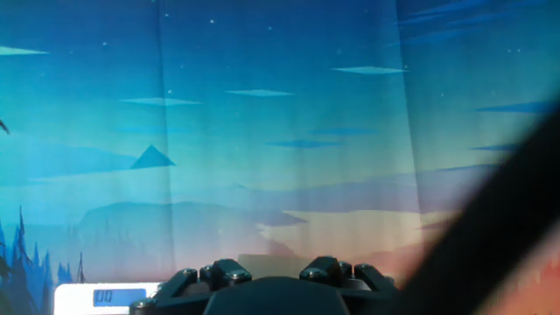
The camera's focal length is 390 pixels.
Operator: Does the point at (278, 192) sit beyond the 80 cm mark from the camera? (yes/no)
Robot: no
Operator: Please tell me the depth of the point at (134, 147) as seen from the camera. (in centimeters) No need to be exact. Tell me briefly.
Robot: Roughly 34 cm from the viewpoint.
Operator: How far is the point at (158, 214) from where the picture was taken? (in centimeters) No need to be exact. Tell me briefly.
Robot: Maybe 34 cm.
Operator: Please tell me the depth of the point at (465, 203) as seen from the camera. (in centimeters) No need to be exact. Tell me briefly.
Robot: I'd estimate 33 cm.
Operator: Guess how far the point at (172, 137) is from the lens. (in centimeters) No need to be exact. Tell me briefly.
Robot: Approximately 34 cm.
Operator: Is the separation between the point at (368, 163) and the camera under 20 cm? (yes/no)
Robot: no
